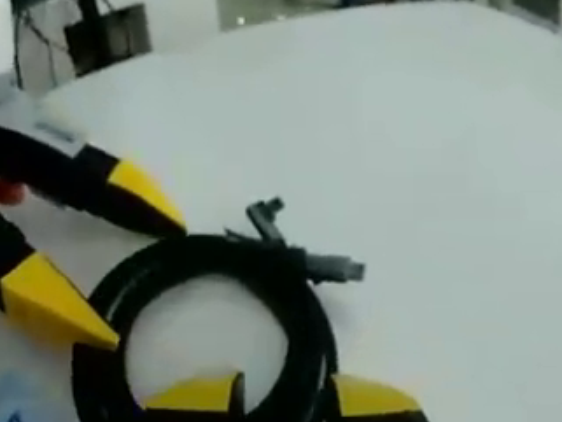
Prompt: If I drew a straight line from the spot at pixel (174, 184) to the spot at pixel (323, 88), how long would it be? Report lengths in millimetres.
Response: 164 mm

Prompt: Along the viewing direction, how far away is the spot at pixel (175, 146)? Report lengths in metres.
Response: 0.249 m

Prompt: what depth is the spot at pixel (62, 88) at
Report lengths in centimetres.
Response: 36.5 cm

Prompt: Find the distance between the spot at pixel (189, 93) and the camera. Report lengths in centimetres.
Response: 31.4 cm

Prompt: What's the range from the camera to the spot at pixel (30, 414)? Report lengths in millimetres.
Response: 94 mm

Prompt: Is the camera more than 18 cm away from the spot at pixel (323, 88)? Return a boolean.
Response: True

